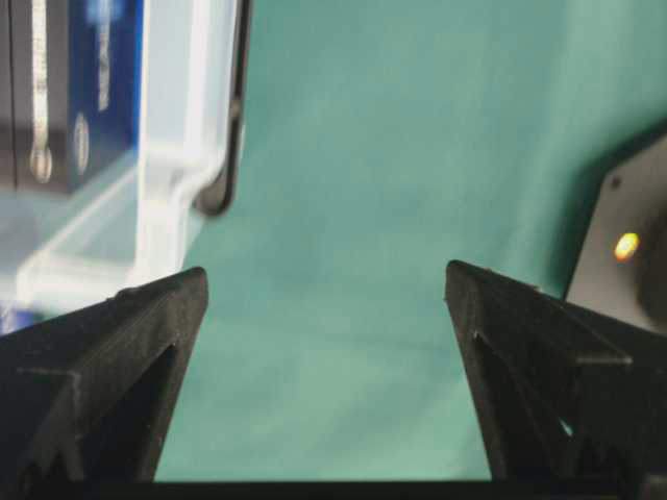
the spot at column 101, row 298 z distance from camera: 238 mm
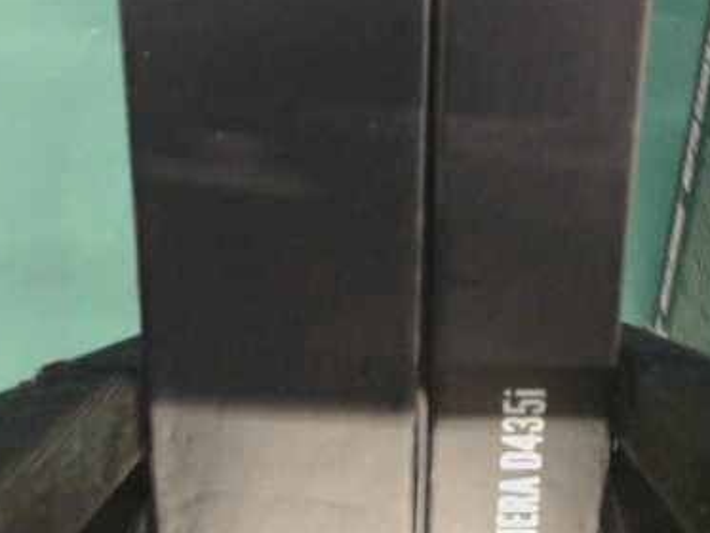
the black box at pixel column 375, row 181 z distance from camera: 121 mm
